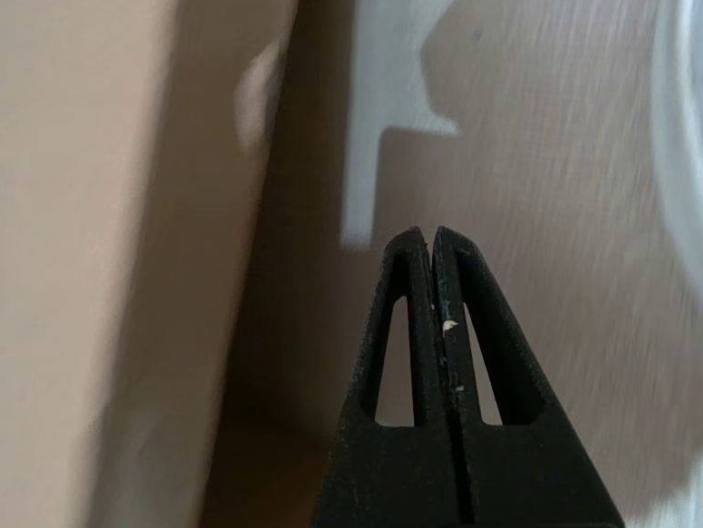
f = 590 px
### Is the surface at (x=694, y=183) more in the foreground than the surface at (x=506, y=246)? Format: JSON
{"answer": true}

### Distance to the surface at (x=319, y=252) exceeds distance to the surface at (x=694, y=191) by how much? [inches] Format: JSON
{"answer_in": 3.1}

### If I'm looking through this camera, how far away is the surface at (x=348, y=324)? [inches] Format: JSON
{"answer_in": 9.5}

### Kindly provide the distance between the surface at (x=319, y=252) and the surface at (x=506, y=246). [inches] Format: JSON
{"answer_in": 3.1}

### Find the distance between the surface at (x=355, y=222) and the camera. [inches] Format: JSON
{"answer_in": 9.1}

### Please verify whether the lens is less than 4 inches from the surface at (x=656, y=398). Format: JSON
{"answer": false}

